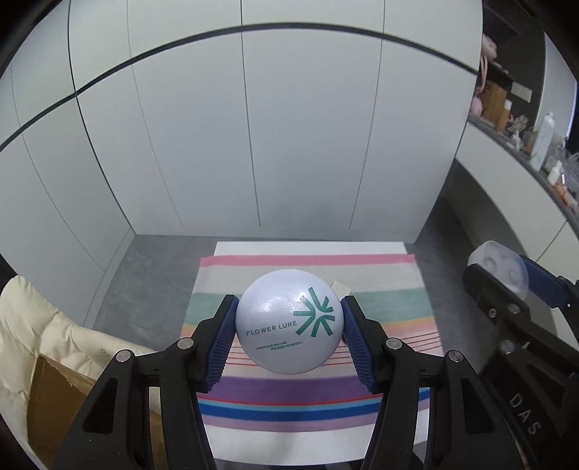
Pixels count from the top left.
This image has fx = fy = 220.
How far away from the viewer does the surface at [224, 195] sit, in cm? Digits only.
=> 100.0
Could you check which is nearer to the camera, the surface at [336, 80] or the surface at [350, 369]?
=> surface at [350, 369]
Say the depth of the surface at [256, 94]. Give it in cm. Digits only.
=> 64.7
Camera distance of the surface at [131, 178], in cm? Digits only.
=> 91.7
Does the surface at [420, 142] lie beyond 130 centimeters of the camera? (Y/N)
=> N
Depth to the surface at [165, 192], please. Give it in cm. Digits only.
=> 99.2
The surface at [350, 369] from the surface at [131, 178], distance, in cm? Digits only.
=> 124.0
